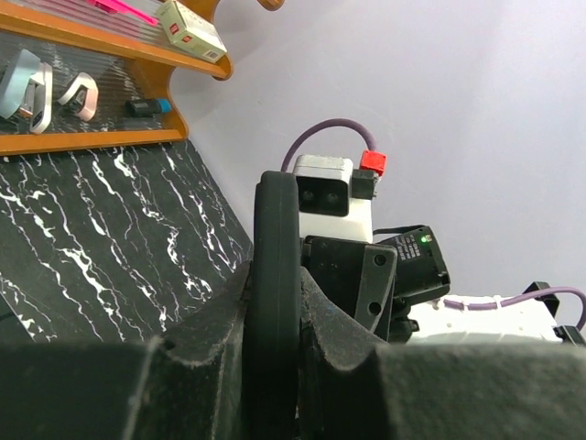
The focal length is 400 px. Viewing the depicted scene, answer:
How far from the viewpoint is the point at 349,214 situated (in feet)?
0.952

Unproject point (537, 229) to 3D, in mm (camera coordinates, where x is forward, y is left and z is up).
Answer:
(713, -436, -17)

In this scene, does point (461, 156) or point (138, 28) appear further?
point (461, 156)

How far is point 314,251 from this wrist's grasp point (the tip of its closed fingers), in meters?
0.139

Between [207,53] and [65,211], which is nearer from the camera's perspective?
[65,211]

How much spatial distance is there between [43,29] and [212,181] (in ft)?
1.563

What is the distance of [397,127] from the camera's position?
0.727 meters

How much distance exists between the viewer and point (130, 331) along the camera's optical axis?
17.73 inches

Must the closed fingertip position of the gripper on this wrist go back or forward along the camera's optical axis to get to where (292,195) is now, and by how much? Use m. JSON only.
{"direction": "back", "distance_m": 0.029}

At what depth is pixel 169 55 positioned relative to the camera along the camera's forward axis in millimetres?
518

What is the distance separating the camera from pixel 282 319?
0.094 metres

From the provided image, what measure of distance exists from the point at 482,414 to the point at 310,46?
77.3cm

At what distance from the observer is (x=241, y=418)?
0.081 metres

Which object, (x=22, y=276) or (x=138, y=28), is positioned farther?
(x=138, y=28)

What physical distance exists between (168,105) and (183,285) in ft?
1.095

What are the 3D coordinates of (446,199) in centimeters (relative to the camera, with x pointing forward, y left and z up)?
(73.9, -28.3, 3.8)

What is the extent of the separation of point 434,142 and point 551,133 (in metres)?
0.184

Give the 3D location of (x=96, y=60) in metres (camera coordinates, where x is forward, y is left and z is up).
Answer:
(0.631, 0.319, 0.260)

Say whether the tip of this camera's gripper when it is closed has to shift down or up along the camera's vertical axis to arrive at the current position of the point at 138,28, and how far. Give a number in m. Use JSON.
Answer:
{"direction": "up", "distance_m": 0.254}

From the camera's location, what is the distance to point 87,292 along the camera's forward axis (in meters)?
0.426

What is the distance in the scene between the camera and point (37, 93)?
0.448 meters

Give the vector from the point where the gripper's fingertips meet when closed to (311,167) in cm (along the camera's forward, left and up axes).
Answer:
(13.3, -2.0, 5.6)

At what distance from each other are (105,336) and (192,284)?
179mm

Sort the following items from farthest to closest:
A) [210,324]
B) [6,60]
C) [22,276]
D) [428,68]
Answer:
[428,68] → [6,60] → [22,276] → [210,324]

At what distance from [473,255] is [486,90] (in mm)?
296

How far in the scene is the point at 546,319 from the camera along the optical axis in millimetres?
446

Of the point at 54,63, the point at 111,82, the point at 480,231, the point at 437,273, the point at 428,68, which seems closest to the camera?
the point at 437,273
